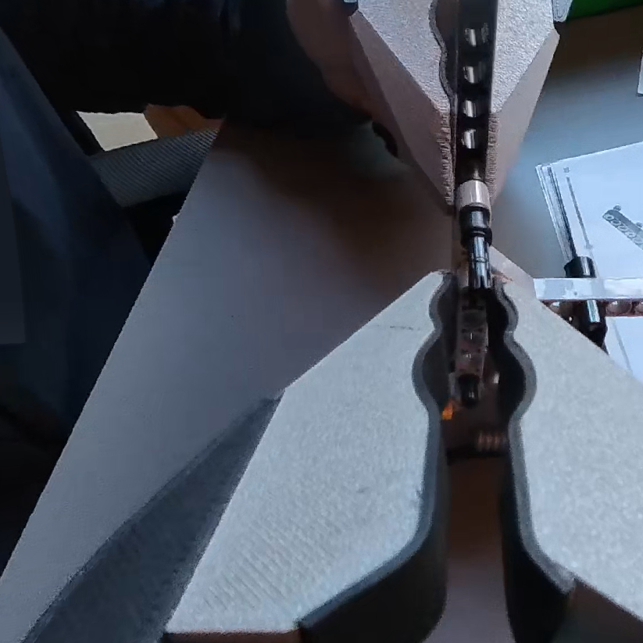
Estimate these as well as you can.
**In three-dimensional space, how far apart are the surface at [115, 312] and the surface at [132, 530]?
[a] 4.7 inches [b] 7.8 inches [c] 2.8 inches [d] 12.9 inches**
[d]

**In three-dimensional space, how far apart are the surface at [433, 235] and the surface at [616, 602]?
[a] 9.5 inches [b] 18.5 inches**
[a]

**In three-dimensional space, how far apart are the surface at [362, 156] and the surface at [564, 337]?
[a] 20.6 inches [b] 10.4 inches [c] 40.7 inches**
[b]

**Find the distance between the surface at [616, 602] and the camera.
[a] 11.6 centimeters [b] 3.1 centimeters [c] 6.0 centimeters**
[c]

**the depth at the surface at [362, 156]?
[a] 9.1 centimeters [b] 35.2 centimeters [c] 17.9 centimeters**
[b]

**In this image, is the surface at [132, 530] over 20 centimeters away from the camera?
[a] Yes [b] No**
[b]

